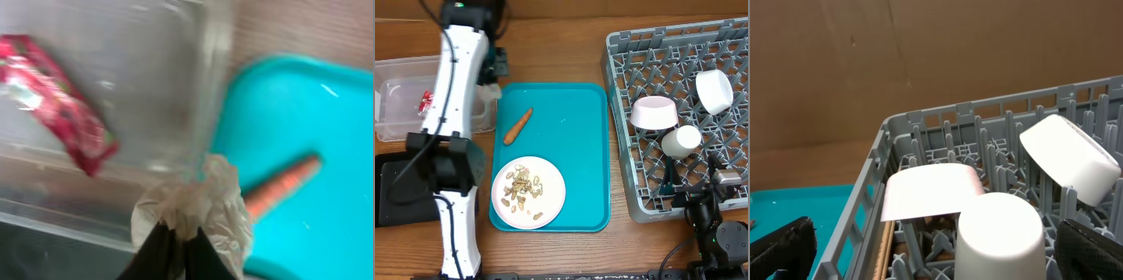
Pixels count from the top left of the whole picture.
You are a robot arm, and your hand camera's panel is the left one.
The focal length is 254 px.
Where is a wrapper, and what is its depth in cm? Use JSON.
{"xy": [53, 101], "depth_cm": 23.5}
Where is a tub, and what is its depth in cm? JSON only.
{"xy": [213, 85], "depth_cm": 22.7}
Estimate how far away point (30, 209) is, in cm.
18.4
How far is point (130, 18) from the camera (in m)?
0.220
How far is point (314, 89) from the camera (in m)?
0.215
